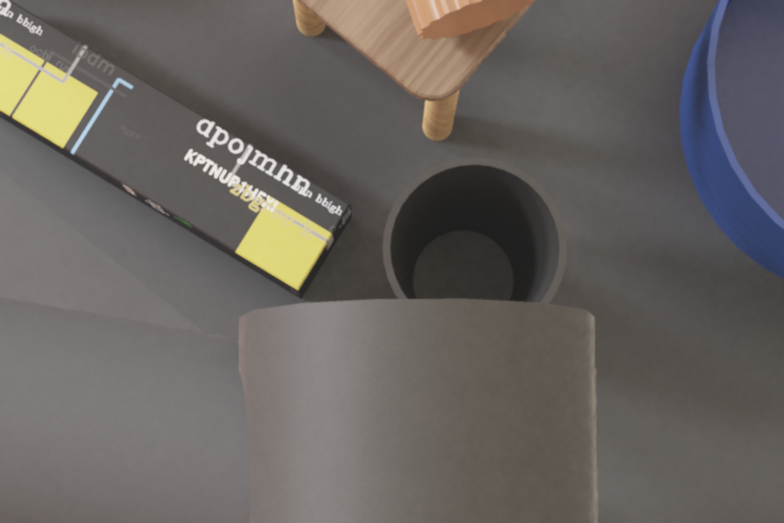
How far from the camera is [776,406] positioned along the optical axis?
3.021 feet

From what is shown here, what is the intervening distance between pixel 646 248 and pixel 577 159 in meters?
0.051

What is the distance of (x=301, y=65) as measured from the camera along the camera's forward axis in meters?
0.939

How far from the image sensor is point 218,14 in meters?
0.941

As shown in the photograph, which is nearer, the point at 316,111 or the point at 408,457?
the point at 408,457

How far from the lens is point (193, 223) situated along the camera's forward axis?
0.890 meters

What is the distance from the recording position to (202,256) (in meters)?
0.927

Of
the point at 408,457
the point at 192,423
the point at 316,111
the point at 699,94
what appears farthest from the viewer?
the point at 316,111

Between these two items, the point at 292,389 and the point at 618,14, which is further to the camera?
the point at 618,14

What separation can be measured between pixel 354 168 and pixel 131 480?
0.526m

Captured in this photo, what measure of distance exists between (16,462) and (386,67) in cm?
40.7

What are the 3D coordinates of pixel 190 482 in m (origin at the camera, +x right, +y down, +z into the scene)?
(-0.040, 0.044, 0.409)

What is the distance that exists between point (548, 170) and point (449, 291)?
0.072 metres

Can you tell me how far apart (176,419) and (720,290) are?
548 millimetres

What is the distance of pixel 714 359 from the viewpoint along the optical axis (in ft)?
3.029

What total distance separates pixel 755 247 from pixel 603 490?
0.419ft

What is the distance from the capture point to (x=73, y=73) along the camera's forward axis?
0.898 metres

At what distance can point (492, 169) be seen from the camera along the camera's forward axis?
32.35 inches

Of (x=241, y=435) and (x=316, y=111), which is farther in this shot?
(x=316, y=111)

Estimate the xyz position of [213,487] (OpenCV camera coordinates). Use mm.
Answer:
(-36, 45, 407)

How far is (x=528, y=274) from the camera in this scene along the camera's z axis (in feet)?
2.895

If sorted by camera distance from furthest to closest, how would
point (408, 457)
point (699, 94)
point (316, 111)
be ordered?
point (316, 111)
point (699, 94)
point (408, 457)

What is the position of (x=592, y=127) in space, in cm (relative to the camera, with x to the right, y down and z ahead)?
(9.2, -6.1, 93.6)
